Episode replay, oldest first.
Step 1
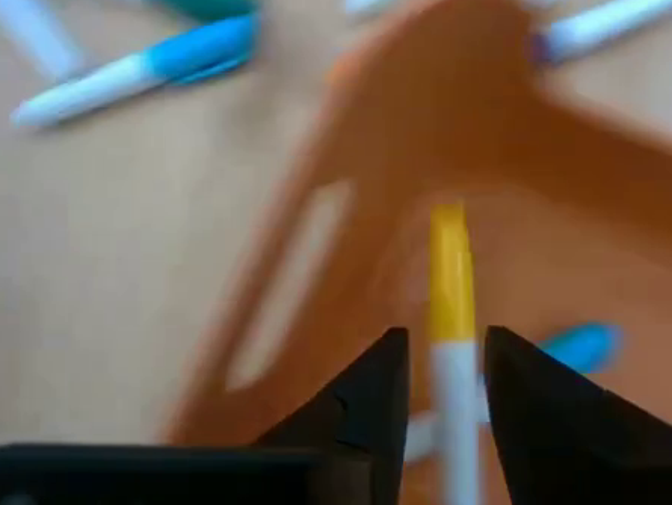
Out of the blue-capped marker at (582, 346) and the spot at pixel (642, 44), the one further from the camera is the spot at pixel (642, 44).
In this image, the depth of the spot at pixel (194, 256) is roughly 185 millimetres.
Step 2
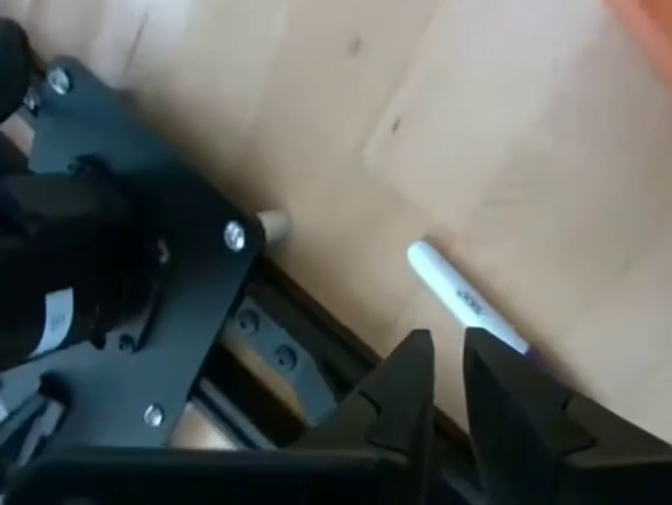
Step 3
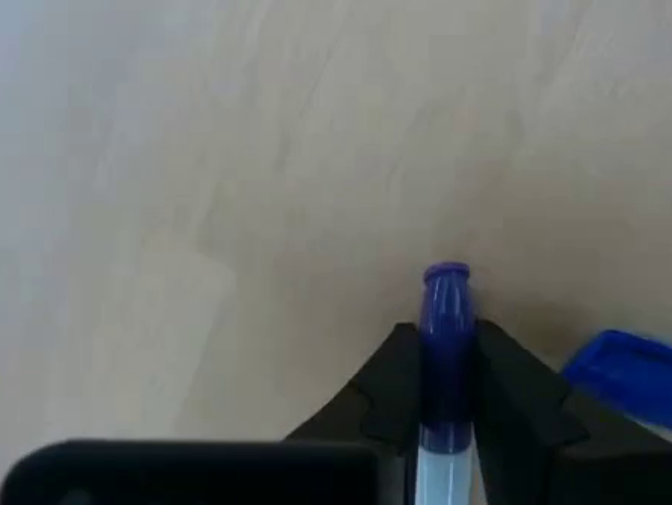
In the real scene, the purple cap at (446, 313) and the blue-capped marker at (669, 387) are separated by 44 millimetres, point to point.
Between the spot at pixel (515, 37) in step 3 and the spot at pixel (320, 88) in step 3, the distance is 43 millimetres.
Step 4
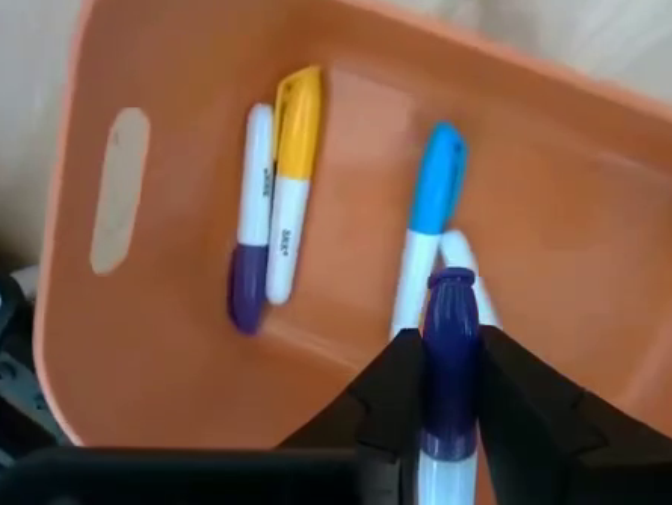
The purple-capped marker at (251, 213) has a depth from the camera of 197 millimetres.
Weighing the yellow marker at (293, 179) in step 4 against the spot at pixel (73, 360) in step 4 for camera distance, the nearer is the spot at pixel (73, 360) in step 4.
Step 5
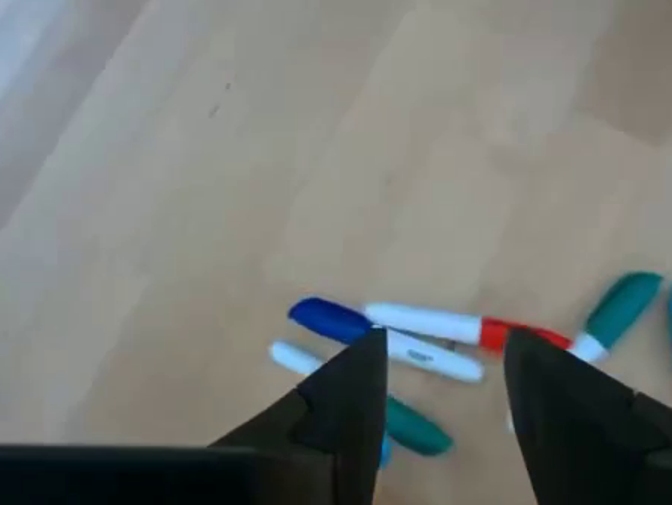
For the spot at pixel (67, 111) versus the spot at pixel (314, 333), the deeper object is the spot at pixel (67, 111).
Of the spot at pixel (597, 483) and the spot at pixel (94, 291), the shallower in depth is the spot at pixel (597, 483).
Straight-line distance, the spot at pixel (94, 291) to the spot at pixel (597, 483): 260 millimetres.
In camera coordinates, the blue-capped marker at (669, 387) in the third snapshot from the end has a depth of 85 millimetres.
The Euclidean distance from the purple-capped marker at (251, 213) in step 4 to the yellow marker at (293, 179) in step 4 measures 22 millimetres.
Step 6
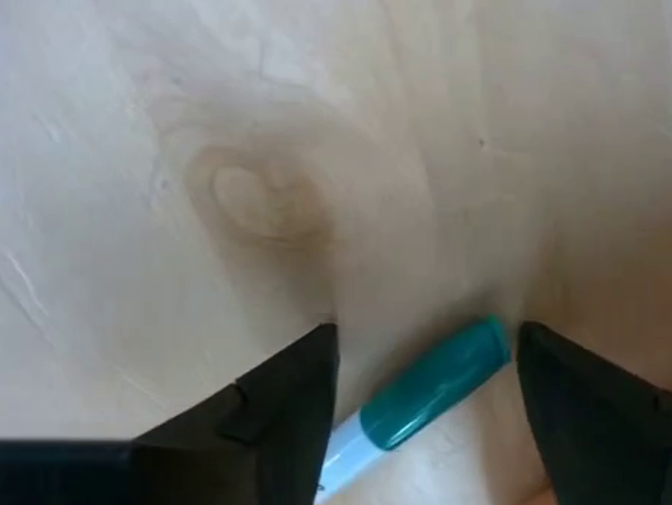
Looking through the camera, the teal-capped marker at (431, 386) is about 100 millimetres away.
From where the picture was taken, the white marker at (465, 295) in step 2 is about 168 millimetres away.
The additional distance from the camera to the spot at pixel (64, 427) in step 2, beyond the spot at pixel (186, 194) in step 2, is 70 millimetres.
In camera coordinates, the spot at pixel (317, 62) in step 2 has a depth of 189 millimetres.
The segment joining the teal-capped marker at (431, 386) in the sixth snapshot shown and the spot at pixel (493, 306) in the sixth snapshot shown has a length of 22 millimetres.
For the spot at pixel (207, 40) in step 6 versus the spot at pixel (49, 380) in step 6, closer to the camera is the spot at pixel (207, 40) in step 6.
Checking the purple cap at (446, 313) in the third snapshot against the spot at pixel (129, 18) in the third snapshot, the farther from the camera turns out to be the spot at pixel (129, 18) in the third snapshot.
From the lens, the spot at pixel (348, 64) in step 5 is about 261 millimetres away.
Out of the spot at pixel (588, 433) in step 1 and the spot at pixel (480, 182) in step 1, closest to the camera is the spot at pixel (588, 433) in step 1.
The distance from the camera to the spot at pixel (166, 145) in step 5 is 275 millimetres.
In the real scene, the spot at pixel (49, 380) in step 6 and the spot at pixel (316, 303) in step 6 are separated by 72 millimetres, point to point.
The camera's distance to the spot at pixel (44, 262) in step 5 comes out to 276 millimetres.
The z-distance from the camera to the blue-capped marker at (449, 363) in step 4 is 92 millimetres.
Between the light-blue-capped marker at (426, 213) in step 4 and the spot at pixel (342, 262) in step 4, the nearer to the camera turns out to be the light-blue-capped marker at (426, 213) in step 4.
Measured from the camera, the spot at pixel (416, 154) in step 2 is 173 millimetres away.
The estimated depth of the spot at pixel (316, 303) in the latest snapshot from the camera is 108 millimetres.
